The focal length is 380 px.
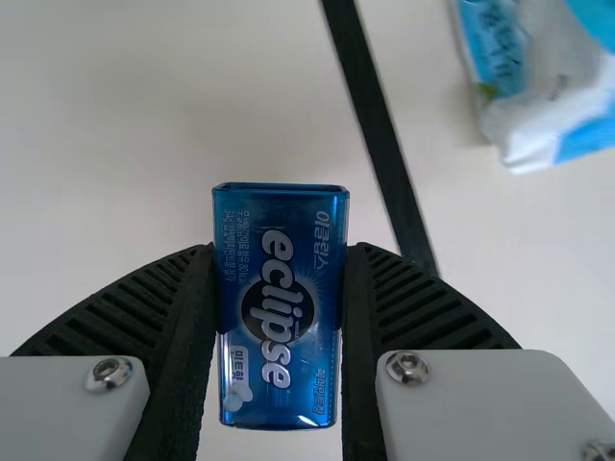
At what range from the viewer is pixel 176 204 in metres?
0.222

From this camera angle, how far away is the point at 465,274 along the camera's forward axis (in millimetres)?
214

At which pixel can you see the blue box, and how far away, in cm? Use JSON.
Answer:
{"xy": [279, 337], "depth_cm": 10.9}

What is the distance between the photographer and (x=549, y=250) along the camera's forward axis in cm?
20.9

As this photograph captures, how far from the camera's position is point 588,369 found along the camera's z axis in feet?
0.708

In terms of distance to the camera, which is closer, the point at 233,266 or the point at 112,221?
the point at 233,266

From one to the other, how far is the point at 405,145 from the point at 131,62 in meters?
0.162

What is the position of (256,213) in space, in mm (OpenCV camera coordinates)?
(-14, -4, 103)

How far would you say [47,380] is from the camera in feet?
0.202

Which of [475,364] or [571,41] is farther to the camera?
[571,41]

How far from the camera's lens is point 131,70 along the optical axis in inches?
8.42

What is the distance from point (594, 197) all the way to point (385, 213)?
0.113 metres

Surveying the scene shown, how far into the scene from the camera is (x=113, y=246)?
228 millimetres

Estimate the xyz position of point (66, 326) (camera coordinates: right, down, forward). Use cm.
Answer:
(-5.1, 2.0, 7.8)

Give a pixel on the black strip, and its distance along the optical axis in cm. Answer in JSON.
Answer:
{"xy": [381, 135], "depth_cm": 20.8}

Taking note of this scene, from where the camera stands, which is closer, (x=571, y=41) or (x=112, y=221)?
(x=571, y=41)

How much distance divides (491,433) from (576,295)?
203mm

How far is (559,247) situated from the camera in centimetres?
20.9

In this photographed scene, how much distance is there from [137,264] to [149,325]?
160 millimetres
